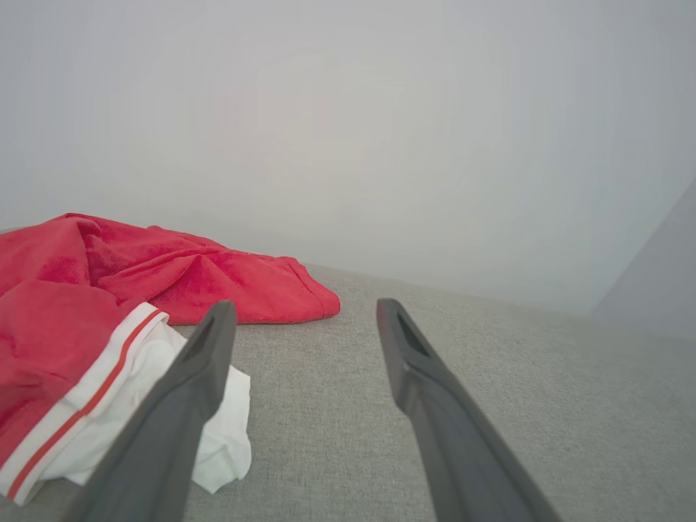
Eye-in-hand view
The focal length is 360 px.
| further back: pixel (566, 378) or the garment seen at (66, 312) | pixel (566, 378) |
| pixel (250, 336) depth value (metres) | 0.28 |
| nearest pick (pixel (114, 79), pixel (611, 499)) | pixel (611, 499) |
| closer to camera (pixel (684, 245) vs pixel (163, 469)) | pixel (163, 469) |
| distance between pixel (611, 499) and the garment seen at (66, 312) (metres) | 0.35 |
